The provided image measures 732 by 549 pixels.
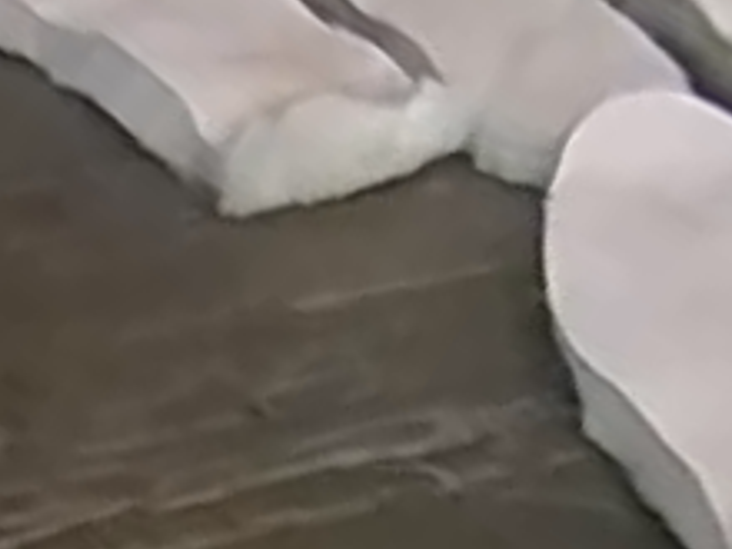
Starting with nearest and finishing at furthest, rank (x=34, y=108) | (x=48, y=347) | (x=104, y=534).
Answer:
(x=104, y=534) → (x=48, y=347) → (x=34, y=108)

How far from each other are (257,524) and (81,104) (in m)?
0.181

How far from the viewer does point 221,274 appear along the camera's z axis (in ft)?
1.655

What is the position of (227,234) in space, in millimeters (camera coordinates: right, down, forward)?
(-35, -10, 518)

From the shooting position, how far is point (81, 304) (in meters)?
0.489

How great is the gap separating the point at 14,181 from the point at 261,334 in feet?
0.327

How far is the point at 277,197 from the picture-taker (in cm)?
51.2

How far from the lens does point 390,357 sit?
18.65 inches

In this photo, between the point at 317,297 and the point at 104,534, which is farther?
the point at 317,297

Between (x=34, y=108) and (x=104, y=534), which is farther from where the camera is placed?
(x=34, y=108)

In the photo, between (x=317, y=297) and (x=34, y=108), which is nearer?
(x=317, y=297)

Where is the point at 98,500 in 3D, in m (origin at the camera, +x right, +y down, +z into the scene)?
(-0.056, 0.048, 0.426)

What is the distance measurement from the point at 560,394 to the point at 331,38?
153 mm

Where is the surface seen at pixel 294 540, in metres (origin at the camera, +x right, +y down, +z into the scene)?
(-0.015, 0.055, 0.419)

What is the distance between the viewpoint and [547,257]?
485mm

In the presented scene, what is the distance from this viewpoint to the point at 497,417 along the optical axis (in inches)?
18.04

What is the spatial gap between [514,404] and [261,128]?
0.105m

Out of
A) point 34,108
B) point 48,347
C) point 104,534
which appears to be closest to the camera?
point 104,534

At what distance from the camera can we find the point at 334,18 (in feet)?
1.921

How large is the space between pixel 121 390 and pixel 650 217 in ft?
0.458

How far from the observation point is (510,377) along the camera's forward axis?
47.2cm

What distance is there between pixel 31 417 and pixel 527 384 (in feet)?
0.372

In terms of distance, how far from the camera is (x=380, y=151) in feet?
1.691
